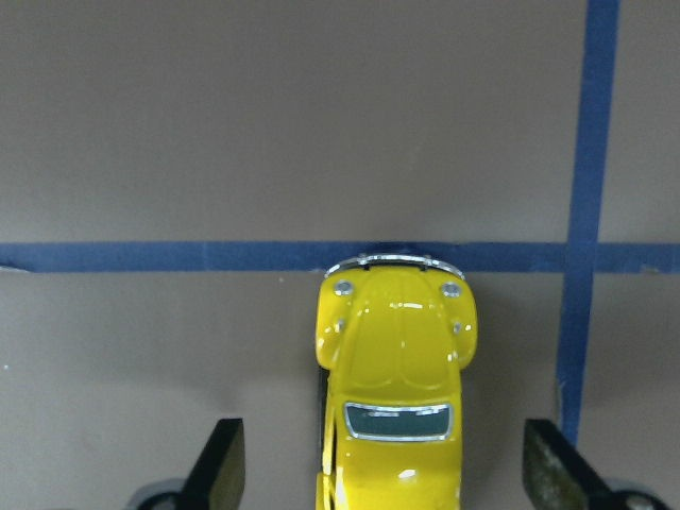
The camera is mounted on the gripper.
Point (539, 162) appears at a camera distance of 0.157 metres.
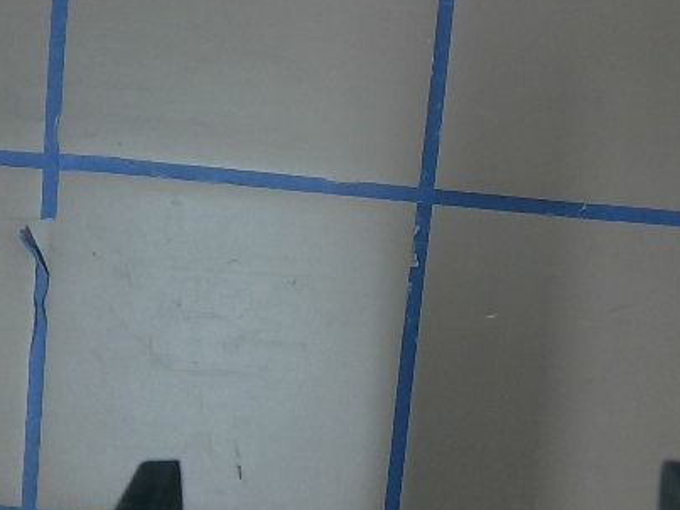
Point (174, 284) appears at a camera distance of 0.512 metres.
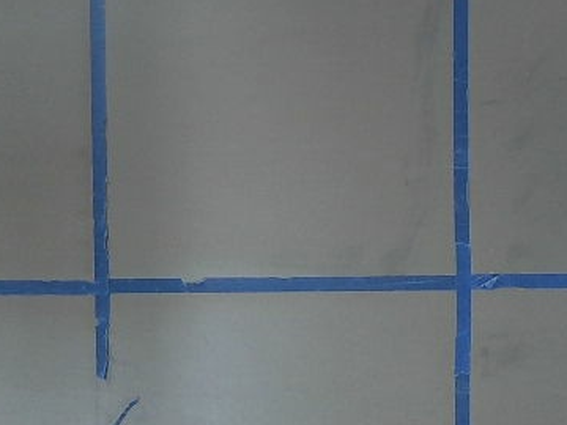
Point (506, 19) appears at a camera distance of 0.479 metres.
